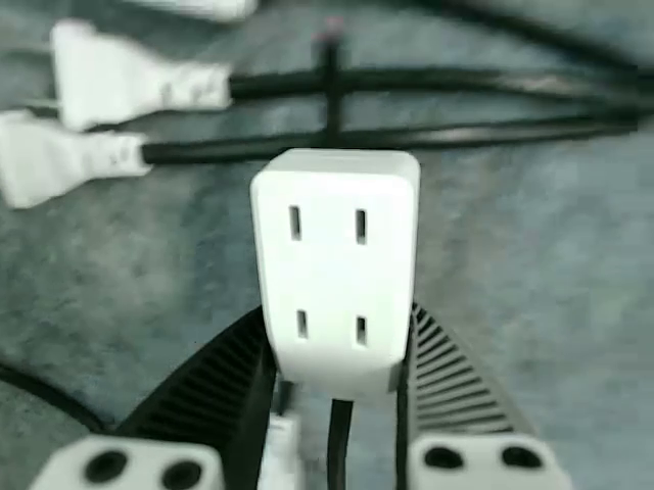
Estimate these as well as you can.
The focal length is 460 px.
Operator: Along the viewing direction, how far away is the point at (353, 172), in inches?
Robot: around 3.5 in
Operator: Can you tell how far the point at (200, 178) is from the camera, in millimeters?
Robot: around 129 mm
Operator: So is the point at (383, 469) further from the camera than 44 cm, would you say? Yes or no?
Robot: no
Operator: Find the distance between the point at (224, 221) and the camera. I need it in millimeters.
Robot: around 135 mm
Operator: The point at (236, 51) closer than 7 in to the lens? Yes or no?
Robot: yes
